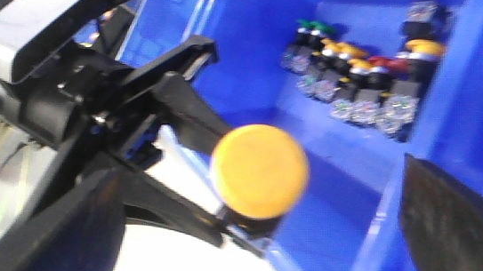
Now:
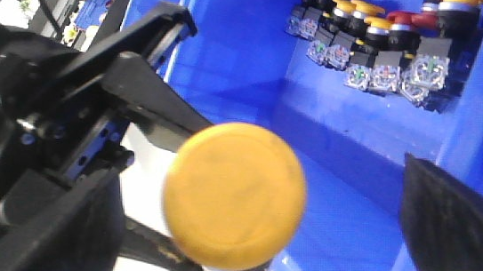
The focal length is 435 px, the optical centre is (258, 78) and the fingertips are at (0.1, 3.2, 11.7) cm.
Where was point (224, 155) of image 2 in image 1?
[255, 144]
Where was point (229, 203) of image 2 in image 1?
[257, 174]
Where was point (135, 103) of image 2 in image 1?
[177, 110]
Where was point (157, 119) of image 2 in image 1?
[192, 123]
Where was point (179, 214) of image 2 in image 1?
[225, 178]
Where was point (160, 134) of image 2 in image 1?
[189, 136]
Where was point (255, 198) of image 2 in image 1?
[274, 173]
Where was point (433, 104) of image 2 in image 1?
[403, 136]
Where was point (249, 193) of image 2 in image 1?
[271, 169]
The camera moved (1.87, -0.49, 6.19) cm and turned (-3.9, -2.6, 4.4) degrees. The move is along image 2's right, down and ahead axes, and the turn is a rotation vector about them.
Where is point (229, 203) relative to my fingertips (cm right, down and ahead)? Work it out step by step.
Match in image 1: (257, 174)
Lens distortion: small
Corrected for the turn = (257, 174) rotated by (3.9, 2.6, -4.4) degrees = (283, 143)
Parallax in y = 143 - 203 = -60 px
Pixels from centre = 143 - 78 = 65 px
Depth = (focal length * move down - pixels from centre * move ahead) / parallax = (435 * (-0.49) - 65 * 6.19) / (-60) = (-213.15 - 402.35) / (-60) = -615.5 / (-60) = 10.3 cm
Right of the camera = (x - centre x) * depth / focal length = (229 - 258) * 10.3 / 435 = -0.7 cm
Down from the camera = (y - centre y) * depth / focal length = (203 - 78) * 10.3 / 435 = 3.0 cm
From the fingertips = (right, down, depth) - fingertips = (-0.7, 3.0, 10.3) - (0.1, 3.2, 11.7) = (-0.8, -0.2, -1.4) cm
Between the fingers? yes
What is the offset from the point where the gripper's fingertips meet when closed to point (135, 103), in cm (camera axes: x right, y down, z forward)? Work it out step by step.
Match in image 1: (177, 110)
Lens distortion: small
Corrected for the turn = (177, 110) rotated by (3.9, 2.6, -4.4) degrees = (199, 86)
Parallax in x = 199 - 135 = 64 px
Pixels from centre = 199 - 258 = -59 px
Depth = (focal length * move right - pixels from centre * move ahead) / parallax = (435 * 1.87 - (-59) * 6.19) / 64 = (813.45 - (-365.21)) / 64 = 1178.66 / 64 = 18.4 cm
Right of the camera = (x - centre x) * depth / focal length = (135 - 258) * 18.4 / 435 = -5.2 cm
Down from the camera = (y - centre y) * depth / focal length = (103 - 78) * 18.4 / 435 = 1.1 cm
From the fingertips = (right, down, depth) - fingertips = (-5.2, 1.1, 18.4) - (0.1, 3.2, 11.7) = (-5.3, -2.1, 6.7) cm
Between the fingers? no
